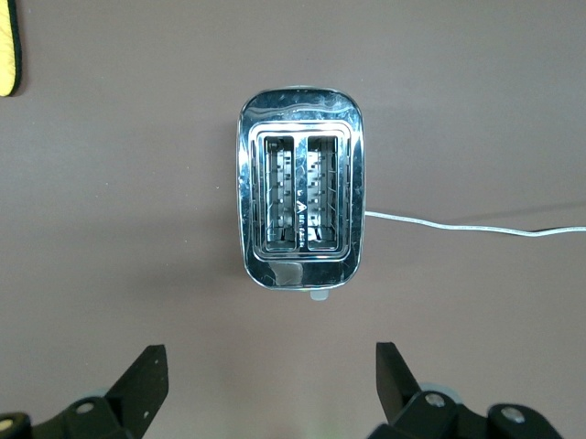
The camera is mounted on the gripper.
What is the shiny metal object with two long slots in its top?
a toaster
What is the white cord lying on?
the plain grayish-brown surface
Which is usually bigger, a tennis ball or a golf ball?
A tennis ball is usually bigger than a golf ball.
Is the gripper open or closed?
open
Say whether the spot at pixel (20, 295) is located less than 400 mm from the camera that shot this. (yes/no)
No
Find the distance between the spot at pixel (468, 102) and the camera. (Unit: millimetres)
587 mm
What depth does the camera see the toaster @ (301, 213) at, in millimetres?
437 mm
